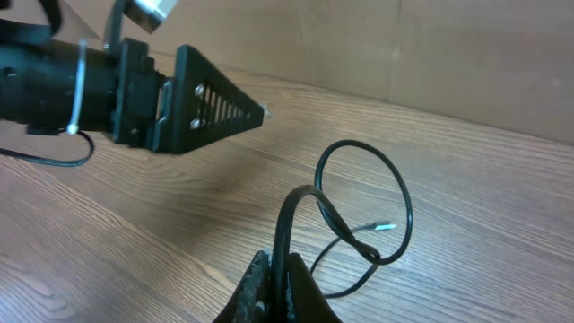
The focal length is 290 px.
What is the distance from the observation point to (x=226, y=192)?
0.515 m

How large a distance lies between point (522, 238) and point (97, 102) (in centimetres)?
49.4

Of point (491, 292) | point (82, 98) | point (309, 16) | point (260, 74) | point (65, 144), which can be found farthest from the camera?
point (65, 144)

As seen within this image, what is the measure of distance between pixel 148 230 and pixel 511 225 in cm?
56.6

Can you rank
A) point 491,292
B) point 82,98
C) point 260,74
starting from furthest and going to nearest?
1. point 260,74
2. point 491,292
3. point 82,98

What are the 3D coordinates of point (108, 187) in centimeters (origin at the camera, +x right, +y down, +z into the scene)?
(-35.4, 5.4, 58.4)

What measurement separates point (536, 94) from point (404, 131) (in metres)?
0.172

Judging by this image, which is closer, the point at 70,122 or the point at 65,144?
the point at 70,122

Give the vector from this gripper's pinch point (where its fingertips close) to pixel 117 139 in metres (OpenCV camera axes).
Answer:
(-0.102, -0.048, 0.083)

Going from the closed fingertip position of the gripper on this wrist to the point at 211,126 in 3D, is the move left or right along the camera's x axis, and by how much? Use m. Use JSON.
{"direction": "left", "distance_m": 0.049}

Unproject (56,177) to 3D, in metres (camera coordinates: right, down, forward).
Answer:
(-0.498, 0.037, 0.630)

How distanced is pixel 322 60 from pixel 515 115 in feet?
0.987

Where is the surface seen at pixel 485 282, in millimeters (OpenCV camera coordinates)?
(257, 156, 368)

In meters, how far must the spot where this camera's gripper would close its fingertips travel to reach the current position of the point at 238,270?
0.386

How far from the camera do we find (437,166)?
447mm

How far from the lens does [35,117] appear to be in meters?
0.172

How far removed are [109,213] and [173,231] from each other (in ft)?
0.493

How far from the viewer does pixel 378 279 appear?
1.305 ft

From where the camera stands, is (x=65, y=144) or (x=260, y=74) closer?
(x=260, y=74)

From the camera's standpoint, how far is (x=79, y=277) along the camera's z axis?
508 mm

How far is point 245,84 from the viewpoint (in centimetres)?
61.8

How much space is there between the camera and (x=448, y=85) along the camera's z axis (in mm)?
424

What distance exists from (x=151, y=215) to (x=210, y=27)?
0.372 m

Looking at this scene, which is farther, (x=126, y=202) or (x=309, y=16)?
(x=126, y=202)

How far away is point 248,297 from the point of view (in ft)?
0.209

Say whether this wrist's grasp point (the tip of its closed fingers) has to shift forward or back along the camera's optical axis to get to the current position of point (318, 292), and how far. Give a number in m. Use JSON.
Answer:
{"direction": "back", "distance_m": 0.028}

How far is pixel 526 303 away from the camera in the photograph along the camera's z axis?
0.349 metres
